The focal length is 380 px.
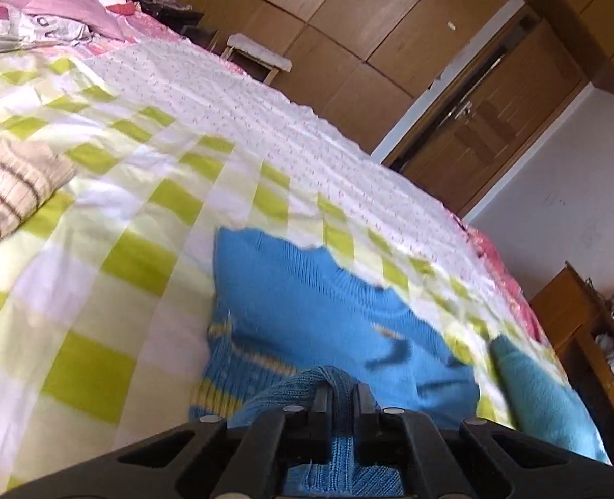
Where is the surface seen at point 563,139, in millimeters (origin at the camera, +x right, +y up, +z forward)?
(2132, 1024, 2608)

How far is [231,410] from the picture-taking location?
0.25 m

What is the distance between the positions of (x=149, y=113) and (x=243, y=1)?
74.29 inches

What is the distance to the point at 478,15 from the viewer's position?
6.180ft

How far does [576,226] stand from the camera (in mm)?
2147

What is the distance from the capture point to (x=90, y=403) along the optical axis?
0.20 m

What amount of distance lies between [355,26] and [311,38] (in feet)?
0.88

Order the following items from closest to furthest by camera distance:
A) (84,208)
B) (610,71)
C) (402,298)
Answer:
(84,208) → (402,298) → (610,71)

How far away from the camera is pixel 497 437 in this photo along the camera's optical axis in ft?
0.25

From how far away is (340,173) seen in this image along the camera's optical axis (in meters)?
0.88

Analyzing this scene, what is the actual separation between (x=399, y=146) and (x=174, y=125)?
2.61 metres

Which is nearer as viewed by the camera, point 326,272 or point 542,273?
point 326,272

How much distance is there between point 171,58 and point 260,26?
1398mm

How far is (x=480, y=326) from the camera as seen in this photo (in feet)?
2.15

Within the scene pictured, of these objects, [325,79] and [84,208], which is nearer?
[84,208]

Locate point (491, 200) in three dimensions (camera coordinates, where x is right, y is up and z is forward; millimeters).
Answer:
(1654, 484, 3153)

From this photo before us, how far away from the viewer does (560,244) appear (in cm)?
221.6

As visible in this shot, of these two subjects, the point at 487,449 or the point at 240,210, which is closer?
the point at 487,449

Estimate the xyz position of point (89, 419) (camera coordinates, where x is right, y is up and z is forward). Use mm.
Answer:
(-135, -97, 186)

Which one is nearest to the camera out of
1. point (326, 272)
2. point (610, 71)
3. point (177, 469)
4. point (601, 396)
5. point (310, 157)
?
point (177, 469)

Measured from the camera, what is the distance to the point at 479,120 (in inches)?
104.14

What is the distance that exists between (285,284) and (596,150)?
2991 millimetres

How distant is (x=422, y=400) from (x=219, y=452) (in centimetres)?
31.9
